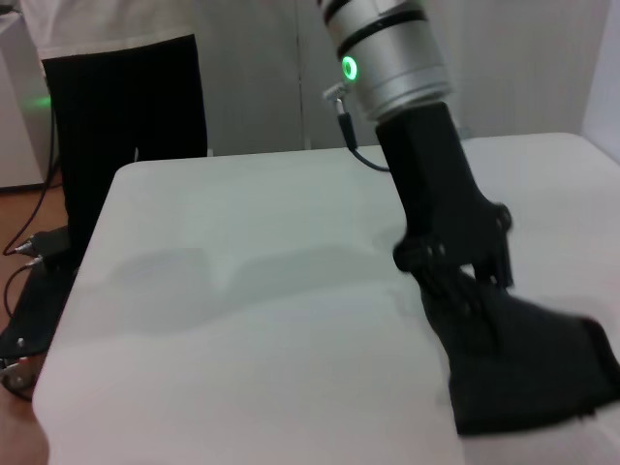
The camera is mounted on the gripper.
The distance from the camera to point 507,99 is one hundred twenty centimetres.
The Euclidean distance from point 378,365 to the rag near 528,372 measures fourteen centimetres.
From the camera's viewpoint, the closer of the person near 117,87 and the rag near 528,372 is the rag.
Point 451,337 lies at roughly thirty-three centimetres from the camera.
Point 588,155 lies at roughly seventy-two centimetres from the camera.
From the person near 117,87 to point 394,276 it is ninety-five centimetres.
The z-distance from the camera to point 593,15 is ninety-two centimetres.
